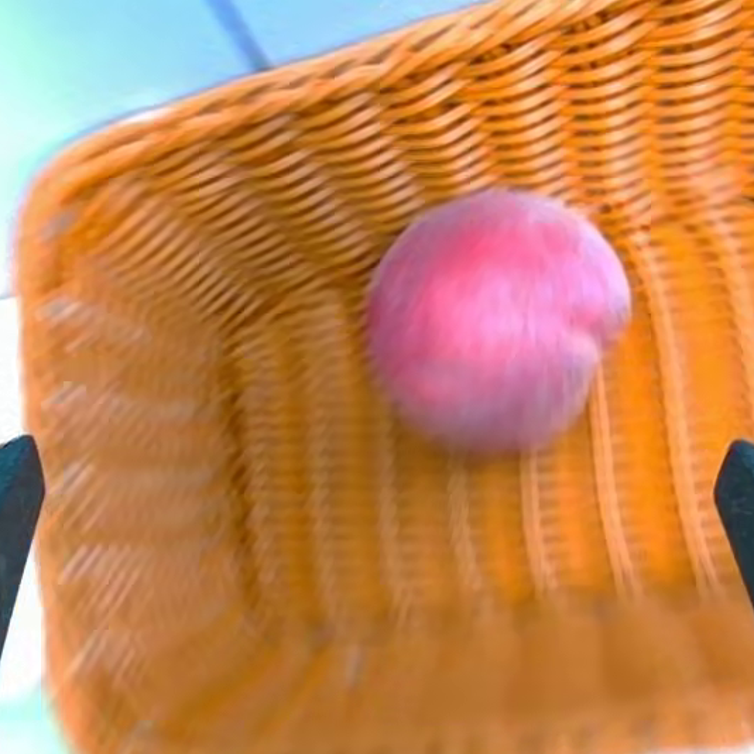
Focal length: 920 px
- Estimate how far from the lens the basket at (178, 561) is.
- 11.9 inches
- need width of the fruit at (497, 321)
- 2.7 inches
